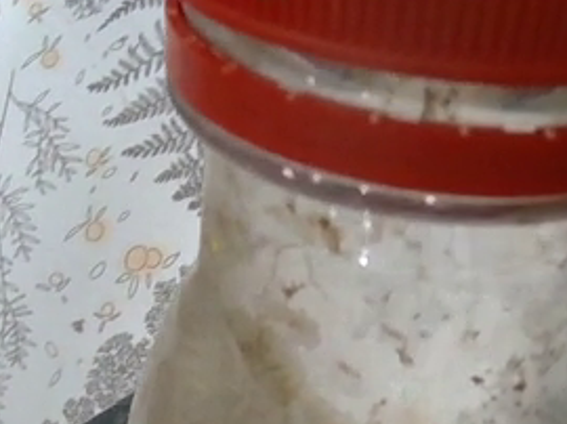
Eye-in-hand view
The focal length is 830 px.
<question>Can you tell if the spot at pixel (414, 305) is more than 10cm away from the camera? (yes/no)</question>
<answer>no</answer>
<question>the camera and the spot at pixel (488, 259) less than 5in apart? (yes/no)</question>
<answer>yes</answer>
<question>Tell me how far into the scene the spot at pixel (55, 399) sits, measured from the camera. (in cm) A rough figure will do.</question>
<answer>35cm</answer>
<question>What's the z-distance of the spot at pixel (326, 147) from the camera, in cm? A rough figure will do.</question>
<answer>6cm</answer>
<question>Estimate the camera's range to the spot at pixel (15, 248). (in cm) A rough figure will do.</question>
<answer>37cm</answer>
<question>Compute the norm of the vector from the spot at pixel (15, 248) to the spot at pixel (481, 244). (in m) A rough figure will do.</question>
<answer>0.34m</answer>
